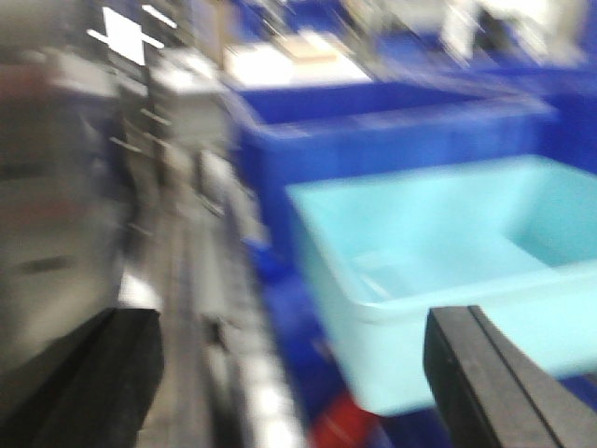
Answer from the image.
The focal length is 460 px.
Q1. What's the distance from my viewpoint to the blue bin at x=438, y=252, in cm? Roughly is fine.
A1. Around 56 centimetres.

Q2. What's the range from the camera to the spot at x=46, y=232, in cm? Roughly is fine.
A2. Its depth is about 23 centimetres.

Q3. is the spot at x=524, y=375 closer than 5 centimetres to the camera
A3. Nope

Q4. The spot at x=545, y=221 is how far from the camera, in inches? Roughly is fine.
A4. Approximately 22 inches.

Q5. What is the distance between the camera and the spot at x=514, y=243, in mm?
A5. About 578 millimetres.

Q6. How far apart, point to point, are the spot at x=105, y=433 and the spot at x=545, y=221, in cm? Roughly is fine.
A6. I get 59 centimetres.

